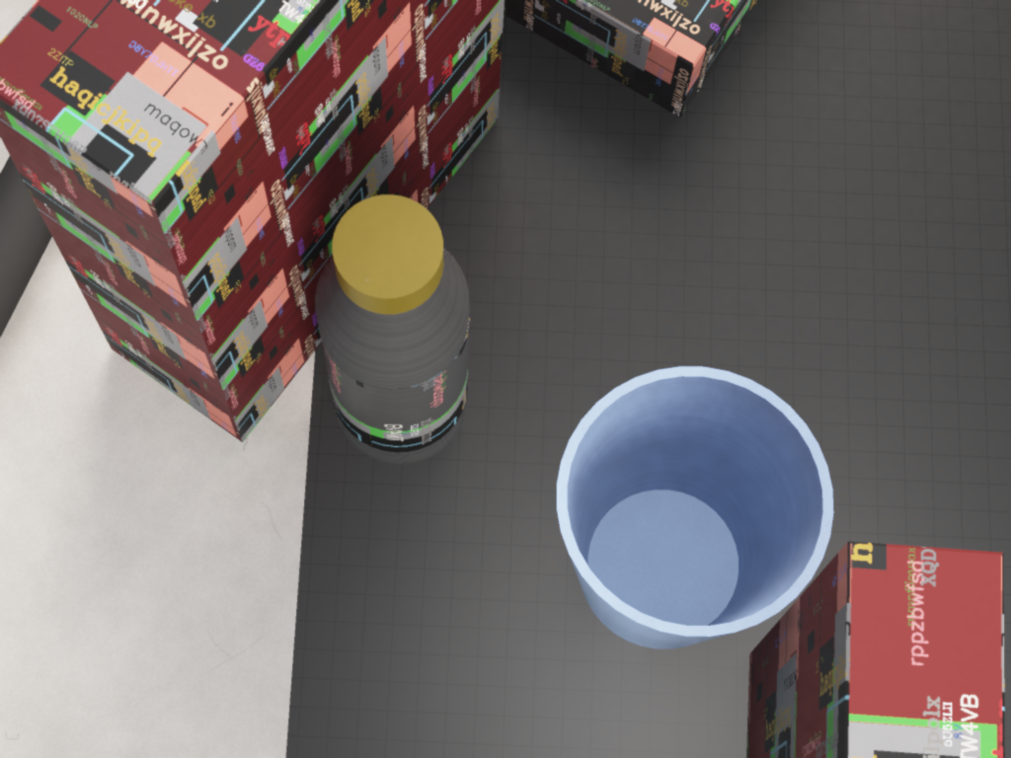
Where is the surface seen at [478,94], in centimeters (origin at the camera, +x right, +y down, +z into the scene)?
(-0.9, -9.5, 66.0)

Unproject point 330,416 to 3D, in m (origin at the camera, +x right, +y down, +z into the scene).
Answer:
(-0.059, 0.013, 0.670)

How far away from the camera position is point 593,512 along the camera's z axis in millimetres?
641

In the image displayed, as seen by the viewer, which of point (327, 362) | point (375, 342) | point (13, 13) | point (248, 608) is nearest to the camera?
point (375, 342)

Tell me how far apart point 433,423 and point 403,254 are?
0.11 m

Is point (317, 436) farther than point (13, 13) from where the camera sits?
No

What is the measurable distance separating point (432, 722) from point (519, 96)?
8.83 inches

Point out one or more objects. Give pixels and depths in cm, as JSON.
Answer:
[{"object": "cup", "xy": [692, 506], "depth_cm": 66.0}]

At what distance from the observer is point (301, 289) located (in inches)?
24.27

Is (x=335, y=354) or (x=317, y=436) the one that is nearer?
(x=335, y=354)

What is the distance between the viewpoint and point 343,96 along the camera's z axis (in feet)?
1.77

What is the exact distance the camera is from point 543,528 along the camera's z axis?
2.166ft

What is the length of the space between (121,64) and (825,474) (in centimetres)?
23.2

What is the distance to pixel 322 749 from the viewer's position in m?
0.64

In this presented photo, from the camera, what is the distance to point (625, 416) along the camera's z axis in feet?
1.95

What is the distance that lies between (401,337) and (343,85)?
0.238 ft

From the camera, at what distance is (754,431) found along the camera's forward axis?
59.8cm

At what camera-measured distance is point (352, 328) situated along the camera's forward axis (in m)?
0.56
